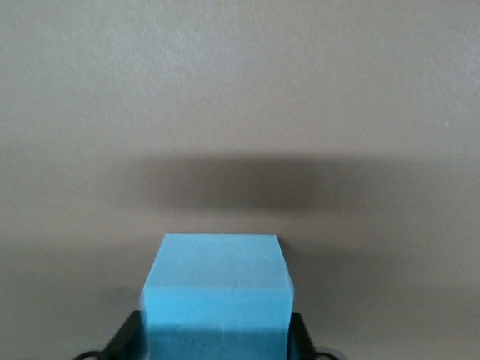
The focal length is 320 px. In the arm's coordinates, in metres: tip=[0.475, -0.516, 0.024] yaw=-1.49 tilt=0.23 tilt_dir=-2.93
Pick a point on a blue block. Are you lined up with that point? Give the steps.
Blue block: pixel (216, 313)
Going straight down, the gripper lands at: (216, 325)
Offset right in the picture ≈ 0.002 m
Offset up in the picture ≈ 0.026 m
Picture right, in the arm's axes = (cos(yaw), sin(yaw)) = (cos(-1.49), sin(-1.49)) = (0.081, -0.997)
Picture up, in the arm's axes = (-sin(yaw), cos(yaw)) = (0.997, 0.081)
Move = offset right × picture right + offset up × picture up = 0.002 × (0.081, -0.997) + 0.026 × (0.997, 0.081) = (0.026, 0.000) m
New position = tip + move = (0.475, -0.516) + (0.026, 0.000) = (0.501, -0.516) m
Length of the move = √(0.026² + 0.000²) = 0.026 m
Lined up (within 0.02 m)? 0.026 ≥ 0.02, so no
